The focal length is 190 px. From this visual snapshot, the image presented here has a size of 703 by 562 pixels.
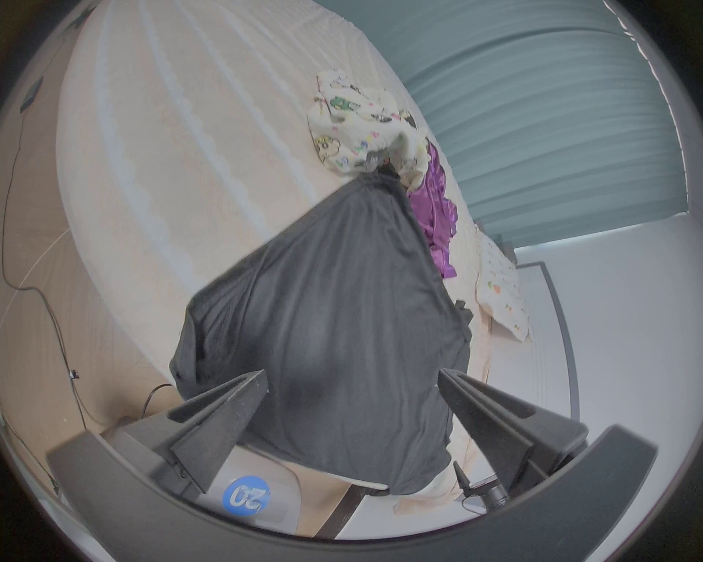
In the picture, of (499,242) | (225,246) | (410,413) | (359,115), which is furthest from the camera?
(499,242)

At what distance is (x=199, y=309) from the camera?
0.114 metres

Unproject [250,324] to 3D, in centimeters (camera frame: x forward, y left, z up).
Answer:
(13.7, 7.9, -3.4)

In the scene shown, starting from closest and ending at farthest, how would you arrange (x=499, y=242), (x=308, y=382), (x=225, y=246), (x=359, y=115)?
(x=225, y=246), (x=308, y=382), (x=359, y=115), (x=499, y=242)

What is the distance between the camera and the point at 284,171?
185 millimetres

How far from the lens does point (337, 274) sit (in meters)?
0.209

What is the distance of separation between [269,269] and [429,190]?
0.350 m

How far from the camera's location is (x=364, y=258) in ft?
0.805

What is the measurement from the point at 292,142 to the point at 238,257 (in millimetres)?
162

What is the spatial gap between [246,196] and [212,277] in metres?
0.080

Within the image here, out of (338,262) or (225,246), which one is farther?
(338,262)

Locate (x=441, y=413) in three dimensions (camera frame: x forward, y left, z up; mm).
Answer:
(369, -216, -317)

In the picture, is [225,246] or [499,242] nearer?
[225,246]

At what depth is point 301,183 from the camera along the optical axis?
0.200 metres

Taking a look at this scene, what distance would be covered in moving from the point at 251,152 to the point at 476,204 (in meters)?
1.783

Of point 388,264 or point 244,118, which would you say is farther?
point 388,264

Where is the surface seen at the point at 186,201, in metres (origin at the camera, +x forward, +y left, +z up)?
(0.112, 0.129, 0.063)

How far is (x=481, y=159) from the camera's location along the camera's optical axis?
44.90 inches

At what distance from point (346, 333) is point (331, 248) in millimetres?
95

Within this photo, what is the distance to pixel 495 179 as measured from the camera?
1176 millimetres

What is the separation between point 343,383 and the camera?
7.48 inches

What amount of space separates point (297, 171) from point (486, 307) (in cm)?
94.5

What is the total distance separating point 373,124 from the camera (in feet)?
0.662
